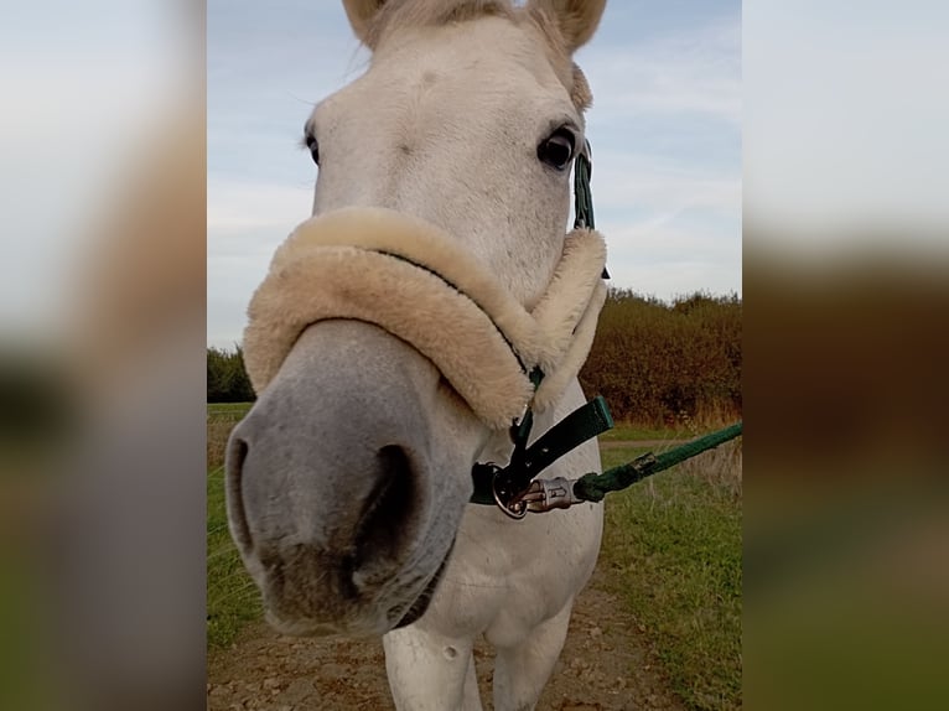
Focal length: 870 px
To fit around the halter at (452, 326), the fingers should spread 290 mm.
